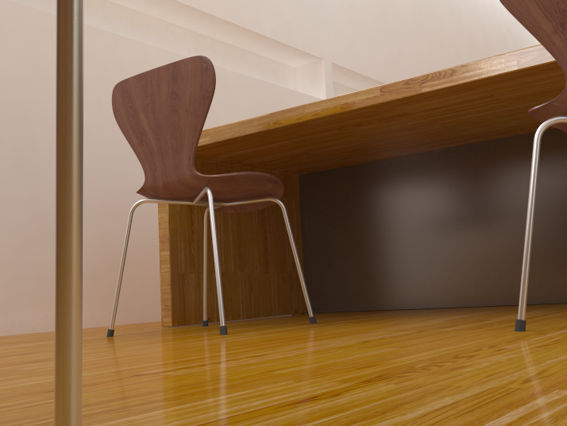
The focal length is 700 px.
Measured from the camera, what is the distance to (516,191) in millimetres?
2323

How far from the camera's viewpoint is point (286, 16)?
13.0ft

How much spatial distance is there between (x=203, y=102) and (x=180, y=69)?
0.37ft

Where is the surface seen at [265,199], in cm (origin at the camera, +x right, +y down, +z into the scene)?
(-5, -4, 198)

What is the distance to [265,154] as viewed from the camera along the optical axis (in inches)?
95.1

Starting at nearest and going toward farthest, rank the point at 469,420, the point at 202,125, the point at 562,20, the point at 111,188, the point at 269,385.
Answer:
the point at 469,420
the point at 269,385
the point at 562,20
the point at 202,125
the point at 111,188

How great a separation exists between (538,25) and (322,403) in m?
0.91

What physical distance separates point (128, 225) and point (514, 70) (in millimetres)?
1068

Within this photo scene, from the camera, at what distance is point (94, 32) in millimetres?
2863

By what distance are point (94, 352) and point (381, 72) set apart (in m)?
3.82

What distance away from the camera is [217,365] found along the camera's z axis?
919 millimetres

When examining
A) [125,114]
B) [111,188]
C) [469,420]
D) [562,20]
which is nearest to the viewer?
[469,420]

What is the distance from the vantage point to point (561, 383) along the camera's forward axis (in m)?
0.59

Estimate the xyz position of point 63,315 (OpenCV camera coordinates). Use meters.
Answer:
(-0.10, 0.05, 0.32)

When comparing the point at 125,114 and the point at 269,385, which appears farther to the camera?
the point at 125,114

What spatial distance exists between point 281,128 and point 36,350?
91cm

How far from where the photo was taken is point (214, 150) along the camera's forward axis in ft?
7.54

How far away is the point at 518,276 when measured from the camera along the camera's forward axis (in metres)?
2.31

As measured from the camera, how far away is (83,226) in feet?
8.94

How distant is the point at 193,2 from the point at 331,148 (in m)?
1.40

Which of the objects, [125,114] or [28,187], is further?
[28,187]

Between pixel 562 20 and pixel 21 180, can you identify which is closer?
pixel 562 20

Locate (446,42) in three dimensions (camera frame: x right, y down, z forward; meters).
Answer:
(1.35, -1.41, 5.77)
